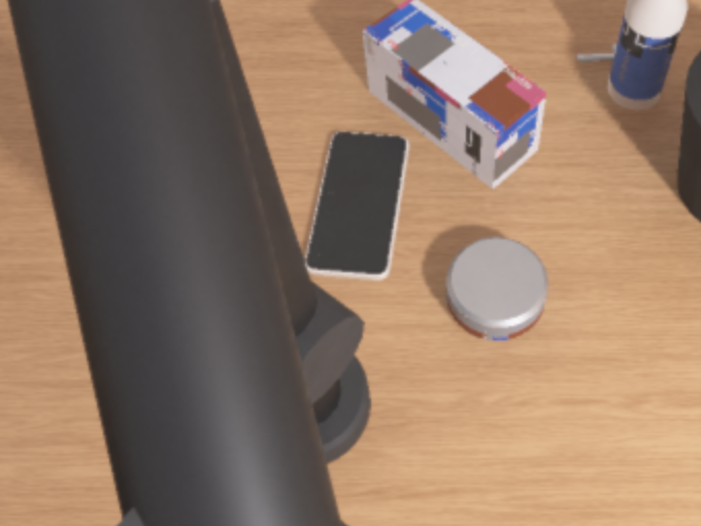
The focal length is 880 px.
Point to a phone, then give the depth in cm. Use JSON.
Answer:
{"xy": [357, 207], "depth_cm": 79.9}

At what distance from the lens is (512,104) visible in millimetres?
742

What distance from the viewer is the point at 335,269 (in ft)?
2.52

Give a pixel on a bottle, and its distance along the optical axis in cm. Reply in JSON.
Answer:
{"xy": [650, 31], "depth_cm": 74.2}

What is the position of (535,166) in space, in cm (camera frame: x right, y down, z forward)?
(17.5, -9.2, 81.3)

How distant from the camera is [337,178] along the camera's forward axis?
0.82m

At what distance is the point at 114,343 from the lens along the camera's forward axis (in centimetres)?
24.5

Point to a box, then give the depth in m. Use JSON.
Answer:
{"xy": [454, 91], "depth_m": 0.754}

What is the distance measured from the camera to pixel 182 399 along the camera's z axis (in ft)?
0.79

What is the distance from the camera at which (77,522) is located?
2.283ft

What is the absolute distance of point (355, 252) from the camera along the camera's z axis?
0.78 m

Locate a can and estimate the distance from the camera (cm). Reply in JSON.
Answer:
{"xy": [495, 289], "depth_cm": 71.5}

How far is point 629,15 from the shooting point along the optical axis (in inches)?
29.48
